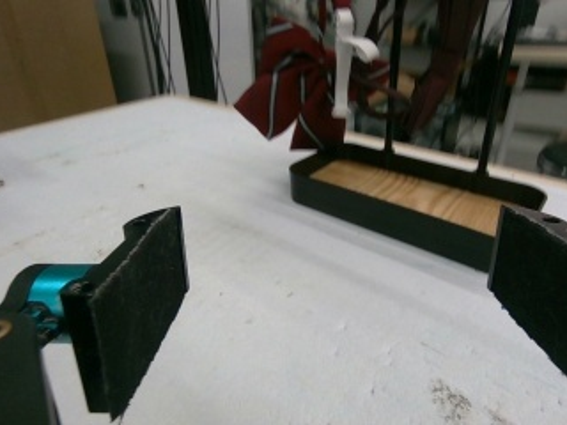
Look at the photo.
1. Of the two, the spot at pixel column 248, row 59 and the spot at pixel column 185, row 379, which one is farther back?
the spot at pixel column 248, row 59
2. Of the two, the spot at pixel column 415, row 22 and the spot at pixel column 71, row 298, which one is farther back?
the spot at pixel column 415, row 22
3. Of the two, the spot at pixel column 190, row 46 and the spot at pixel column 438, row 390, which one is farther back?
the spot at pixel column 190, row 46
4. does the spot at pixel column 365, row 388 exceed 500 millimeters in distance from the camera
no
